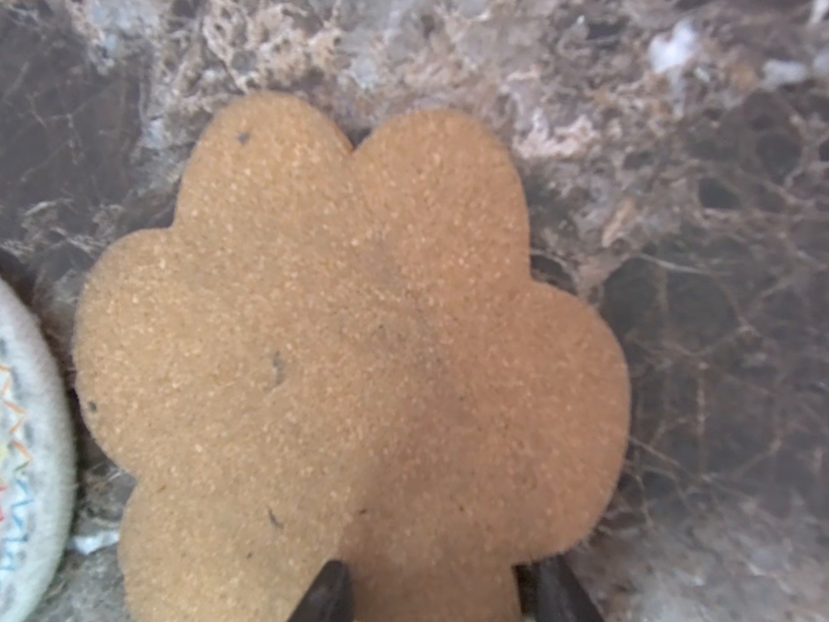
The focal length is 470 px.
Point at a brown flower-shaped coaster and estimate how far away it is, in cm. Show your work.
Position in the image: (342, 388)
Endpoints: (78, 319), (615, 482)
Apparent span = sqrt((615 - 78)**2 + (482 - 319)**2) = 561 px
Real span ~ 12.0 cm
Depth = focal length * real span / apparent span = 470 * 12.0 / 561 = 10.1 cm
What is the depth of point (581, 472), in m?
0.091
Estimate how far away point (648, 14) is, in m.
0.088
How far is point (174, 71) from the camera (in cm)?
10.3
